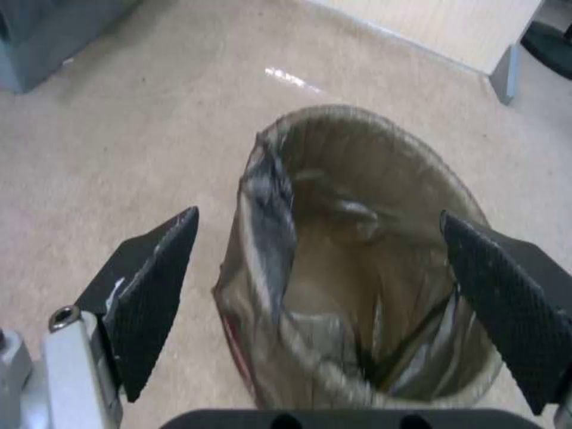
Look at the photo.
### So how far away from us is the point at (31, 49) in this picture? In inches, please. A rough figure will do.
About 21 inches.

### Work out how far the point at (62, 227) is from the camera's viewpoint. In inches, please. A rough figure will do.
About 18 inches.

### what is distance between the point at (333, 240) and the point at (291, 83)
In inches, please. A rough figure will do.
About 18 inches.

